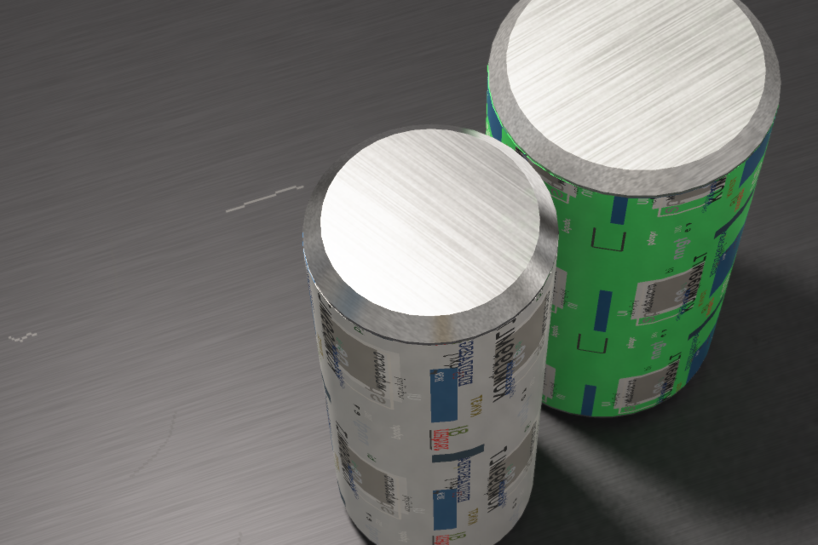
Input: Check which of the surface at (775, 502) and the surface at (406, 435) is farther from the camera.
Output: the surface at (775, 502)
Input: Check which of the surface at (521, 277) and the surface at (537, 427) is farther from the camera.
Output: the surface at (537, 427)
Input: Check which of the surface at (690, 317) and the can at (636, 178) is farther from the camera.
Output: the surface at (690, 317)
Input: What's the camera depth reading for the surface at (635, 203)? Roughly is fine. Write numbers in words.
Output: thirty-seven centimetres
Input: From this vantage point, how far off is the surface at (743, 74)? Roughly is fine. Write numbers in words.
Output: thirty-eight centimetres
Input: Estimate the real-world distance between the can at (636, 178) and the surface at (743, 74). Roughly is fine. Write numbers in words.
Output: four centimetres
